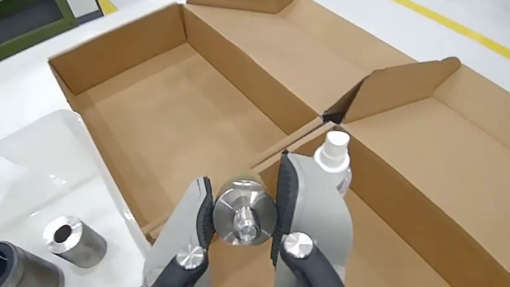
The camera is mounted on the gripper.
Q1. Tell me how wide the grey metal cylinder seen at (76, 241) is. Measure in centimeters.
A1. 3.7cm

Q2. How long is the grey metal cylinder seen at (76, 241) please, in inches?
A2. Somewhere around 2.4in.

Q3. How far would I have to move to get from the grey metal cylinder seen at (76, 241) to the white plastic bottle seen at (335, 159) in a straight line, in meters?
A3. That's roughly 0.242m.

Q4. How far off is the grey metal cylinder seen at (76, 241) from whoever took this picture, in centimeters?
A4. 27.6cm, roughly.

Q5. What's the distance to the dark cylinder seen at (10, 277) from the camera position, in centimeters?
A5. That's 24.3cm.

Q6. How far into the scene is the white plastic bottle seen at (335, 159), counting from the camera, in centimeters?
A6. The white plastic bottle seen at (335, 159) sits about 20.8cm away.

